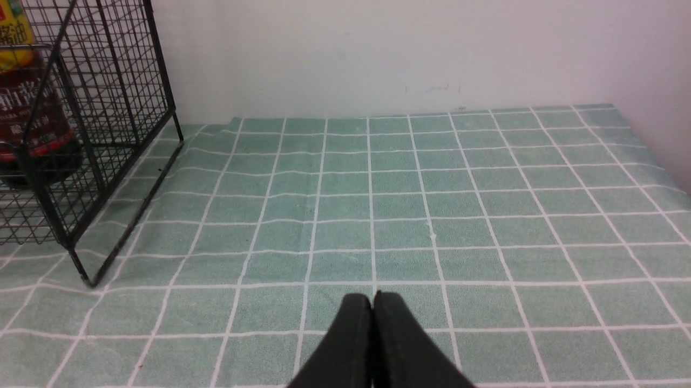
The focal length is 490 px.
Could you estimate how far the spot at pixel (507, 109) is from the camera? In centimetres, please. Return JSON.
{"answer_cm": 62.4}
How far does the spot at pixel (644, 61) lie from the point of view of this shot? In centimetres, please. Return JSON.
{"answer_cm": 58.8}
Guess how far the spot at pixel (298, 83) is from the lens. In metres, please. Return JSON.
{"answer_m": 0.601}
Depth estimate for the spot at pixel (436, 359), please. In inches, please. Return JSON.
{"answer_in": 3.2}
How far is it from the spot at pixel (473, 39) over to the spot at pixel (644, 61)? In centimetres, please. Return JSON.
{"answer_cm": 21.0}
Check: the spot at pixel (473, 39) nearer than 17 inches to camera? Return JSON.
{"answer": false}
